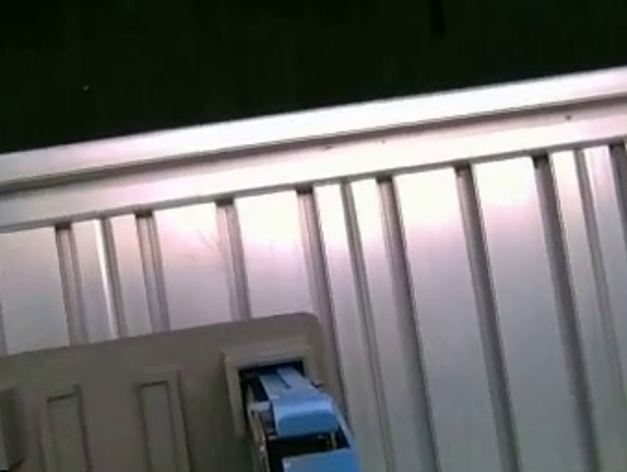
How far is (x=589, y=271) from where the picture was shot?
373 millimetres

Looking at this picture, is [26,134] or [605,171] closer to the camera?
[605,171]

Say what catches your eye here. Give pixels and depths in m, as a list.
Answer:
- blue rail (306,458): 0.196 m

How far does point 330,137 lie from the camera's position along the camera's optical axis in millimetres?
366

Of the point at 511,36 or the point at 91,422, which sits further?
the point at 511,36

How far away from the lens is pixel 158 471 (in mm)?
326

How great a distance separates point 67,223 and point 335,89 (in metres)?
0.89

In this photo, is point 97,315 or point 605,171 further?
point 605,171

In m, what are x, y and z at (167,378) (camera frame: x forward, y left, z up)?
(0.329, 0.067, -0.065)

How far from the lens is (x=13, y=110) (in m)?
1.14

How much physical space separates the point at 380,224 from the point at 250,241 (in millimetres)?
64

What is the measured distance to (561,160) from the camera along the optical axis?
1.235 ft

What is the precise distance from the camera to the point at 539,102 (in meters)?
0.38

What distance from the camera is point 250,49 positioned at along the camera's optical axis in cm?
118.8

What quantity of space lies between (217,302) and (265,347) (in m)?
0.03

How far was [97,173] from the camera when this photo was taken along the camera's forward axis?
1.156ft

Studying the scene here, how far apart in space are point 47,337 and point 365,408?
0.516ft

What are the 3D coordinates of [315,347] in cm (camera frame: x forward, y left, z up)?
(34.7, 0.0, -5.3)
